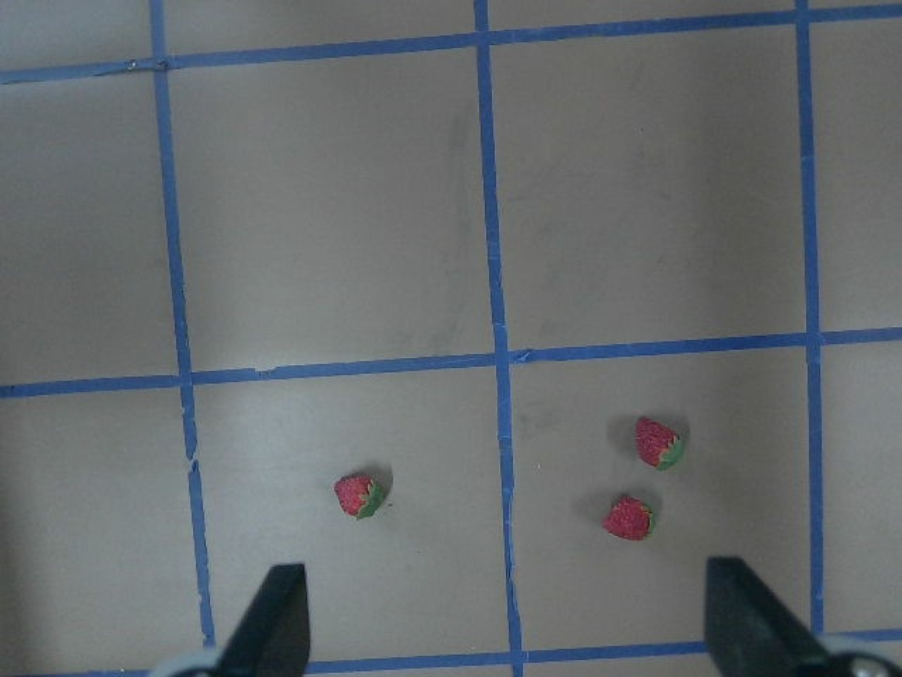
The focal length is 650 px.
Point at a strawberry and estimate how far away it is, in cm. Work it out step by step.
Location: (358, 492)
Edges: (342, 478), (375, 511)
Apparent span = √((375 − 342)² + (511 − 478)²) = 47 px
Physical span ≈ 3.5 cm
Depth = focal length × physical span ÷ apparent span = 650 × 3.5 ÷ 47 = 48.4 cm
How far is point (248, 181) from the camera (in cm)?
49.2
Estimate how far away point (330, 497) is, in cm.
51.0
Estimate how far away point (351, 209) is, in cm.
49.3
